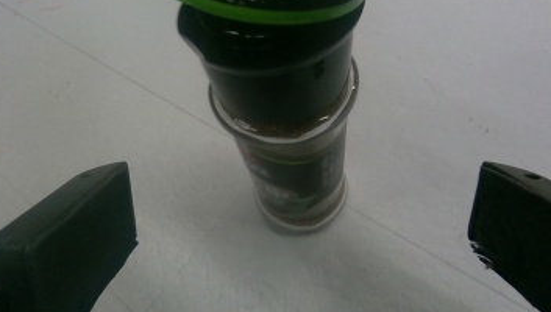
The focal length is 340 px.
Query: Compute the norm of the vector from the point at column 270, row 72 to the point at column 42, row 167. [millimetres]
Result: 185 mm
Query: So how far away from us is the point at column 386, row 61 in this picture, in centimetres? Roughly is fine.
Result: 20 cm
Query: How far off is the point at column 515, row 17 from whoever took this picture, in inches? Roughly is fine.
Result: 8 in
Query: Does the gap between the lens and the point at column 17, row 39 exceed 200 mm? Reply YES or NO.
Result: YES
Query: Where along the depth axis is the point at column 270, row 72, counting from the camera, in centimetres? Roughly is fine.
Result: 7 cm
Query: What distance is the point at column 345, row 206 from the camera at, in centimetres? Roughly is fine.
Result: 16 cm
